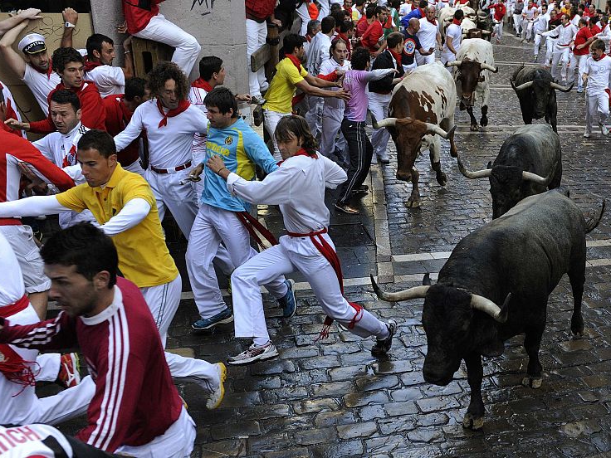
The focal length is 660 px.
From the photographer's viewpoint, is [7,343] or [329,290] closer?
[7,343]

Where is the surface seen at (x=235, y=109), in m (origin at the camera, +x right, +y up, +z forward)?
(-0.70, 1.19, 6.59)

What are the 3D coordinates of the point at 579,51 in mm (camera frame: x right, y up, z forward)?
(8670, 5602, 21048)

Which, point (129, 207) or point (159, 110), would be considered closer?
point (129, 207)

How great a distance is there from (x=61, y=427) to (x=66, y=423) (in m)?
0.06

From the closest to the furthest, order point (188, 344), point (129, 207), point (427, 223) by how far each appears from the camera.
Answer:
point (129, 207) → point (188, 344) → point (427, 223)

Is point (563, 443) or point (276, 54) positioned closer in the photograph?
point (563, 443)

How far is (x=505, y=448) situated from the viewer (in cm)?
520

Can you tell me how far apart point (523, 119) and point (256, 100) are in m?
7.92

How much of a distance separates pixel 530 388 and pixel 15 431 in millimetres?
4690

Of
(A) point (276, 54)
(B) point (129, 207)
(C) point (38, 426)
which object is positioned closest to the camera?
(C) point (38, 426)

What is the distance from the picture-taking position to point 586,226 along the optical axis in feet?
23.2

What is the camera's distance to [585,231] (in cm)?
690

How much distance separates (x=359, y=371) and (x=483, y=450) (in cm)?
143

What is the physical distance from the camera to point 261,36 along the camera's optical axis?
461 inches

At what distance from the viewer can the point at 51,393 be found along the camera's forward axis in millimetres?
5835

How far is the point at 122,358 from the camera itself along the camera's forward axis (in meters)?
3.11

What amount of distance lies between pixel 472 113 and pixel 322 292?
11065 mm

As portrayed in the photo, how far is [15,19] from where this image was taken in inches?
328

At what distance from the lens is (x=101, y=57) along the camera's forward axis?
834cm

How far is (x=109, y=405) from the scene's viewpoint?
307 centimetres

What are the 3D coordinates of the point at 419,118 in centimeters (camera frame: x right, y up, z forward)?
(193, 187, 1120)

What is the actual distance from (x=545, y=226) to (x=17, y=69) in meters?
6.47
